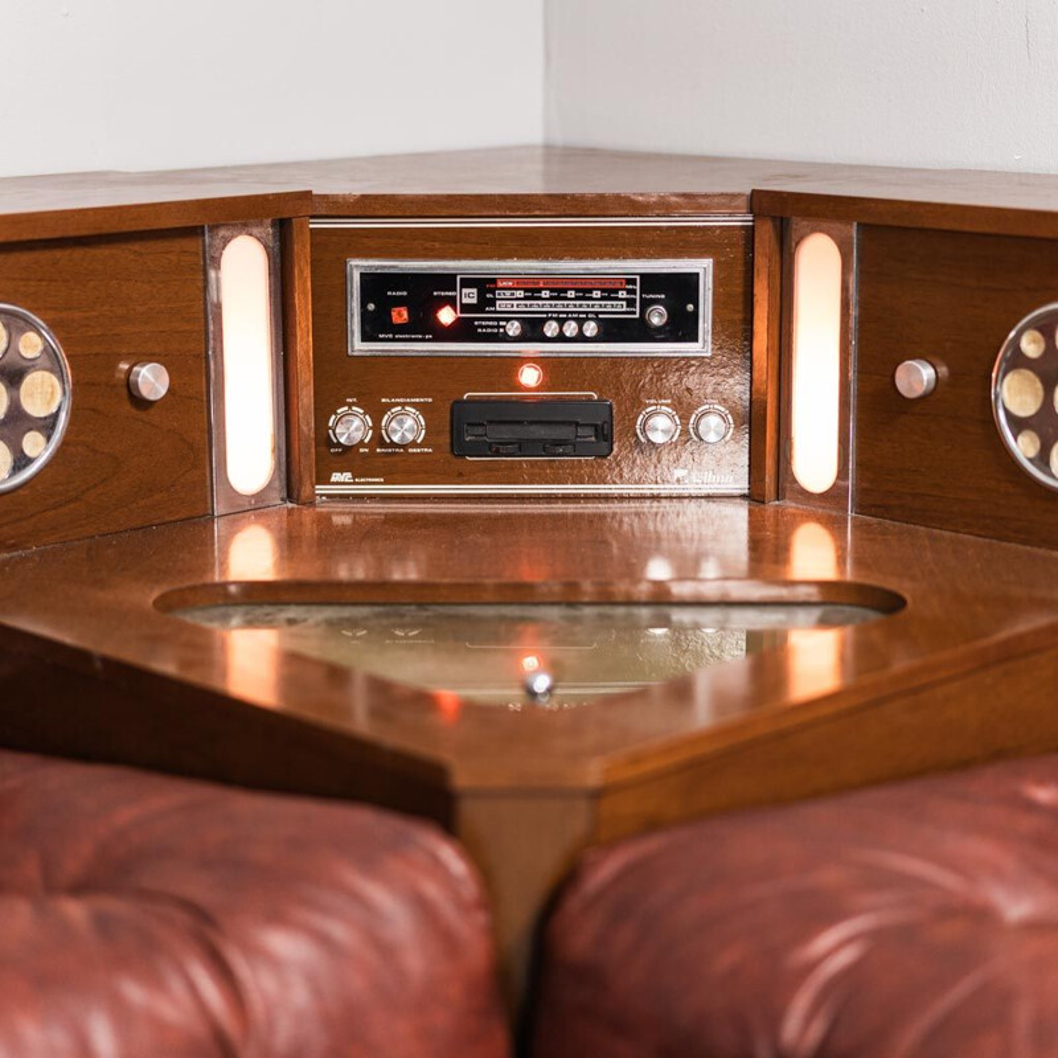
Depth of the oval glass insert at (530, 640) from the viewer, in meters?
1.696
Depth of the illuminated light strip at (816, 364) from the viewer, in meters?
1.935
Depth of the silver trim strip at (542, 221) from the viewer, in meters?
1.936
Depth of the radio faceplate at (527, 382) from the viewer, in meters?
1.951
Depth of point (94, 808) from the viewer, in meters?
1.534
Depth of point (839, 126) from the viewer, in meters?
2.306
